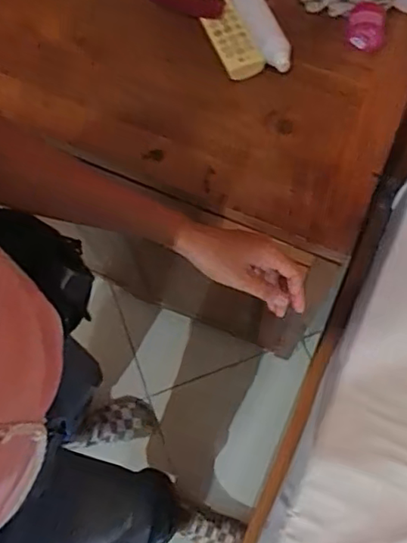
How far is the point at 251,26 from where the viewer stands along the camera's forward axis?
2.491 ft

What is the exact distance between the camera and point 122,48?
0.783 metres

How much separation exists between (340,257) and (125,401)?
2.633 feet

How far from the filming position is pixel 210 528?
1.220m

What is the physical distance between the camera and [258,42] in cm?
75.1

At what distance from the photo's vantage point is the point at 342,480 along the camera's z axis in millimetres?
831

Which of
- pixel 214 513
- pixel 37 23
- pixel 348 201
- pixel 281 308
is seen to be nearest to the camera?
pixel 281 308

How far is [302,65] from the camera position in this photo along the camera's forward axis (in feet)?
2.516

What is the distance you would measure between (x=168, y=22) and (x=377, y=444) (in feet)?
2.245

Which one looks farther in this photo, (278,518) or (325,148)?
(278,518)

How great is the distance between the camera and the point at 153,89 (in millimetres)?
764

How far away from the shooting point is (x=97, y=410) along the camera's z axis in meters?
1.331

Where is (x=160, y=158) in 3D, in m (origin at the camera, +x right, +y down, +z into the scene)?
(-0.052, -0.144, 0.738)

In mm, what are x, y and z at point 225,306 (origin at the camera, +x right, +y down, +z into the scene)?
(51, 77, 1252)

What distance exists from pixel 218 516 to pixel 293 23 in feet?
3.283

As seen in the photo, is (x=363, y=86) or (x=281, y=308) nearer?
(x=281, y=308)

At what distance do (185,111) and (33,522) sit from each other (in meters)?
0.525

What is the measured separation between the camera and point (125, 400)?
4.437 feet

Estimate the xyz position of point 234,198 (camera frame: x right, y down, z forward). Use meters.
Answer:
(0.041, -0.093, 0.732)

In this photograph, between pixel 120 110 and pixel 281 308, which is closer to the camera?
pixel 281 308

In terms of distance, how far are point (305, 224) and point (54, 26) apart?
436 millimetres

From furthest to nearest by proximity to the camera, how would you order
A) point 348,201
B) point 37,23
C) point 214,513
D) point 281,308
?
point 214,513
point 37,23
point 348,201
point 281,308

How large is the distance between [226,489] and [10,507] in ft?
2.880
